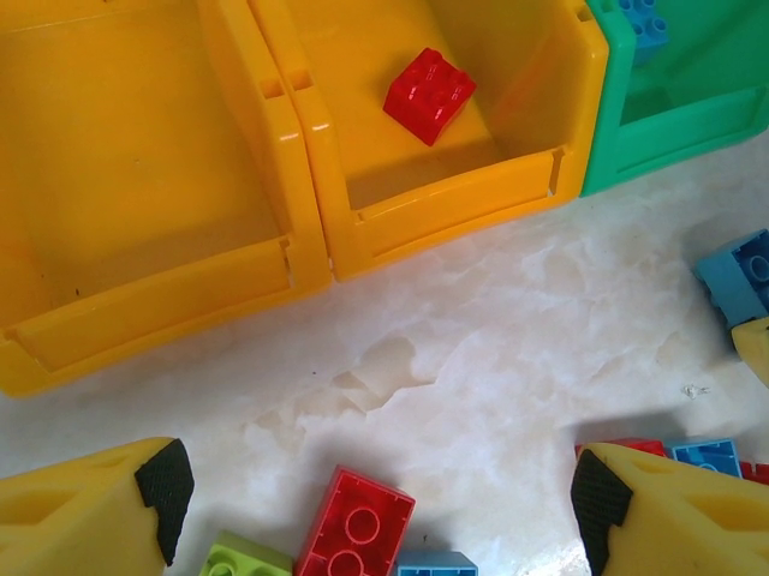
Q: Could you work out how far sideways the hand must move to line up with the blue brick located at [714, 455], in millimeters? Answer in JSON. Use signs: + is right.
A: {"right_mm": 151}
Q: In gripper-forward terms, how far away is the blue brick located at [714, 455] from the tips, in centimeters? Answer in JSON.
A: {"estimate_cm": 8.9}
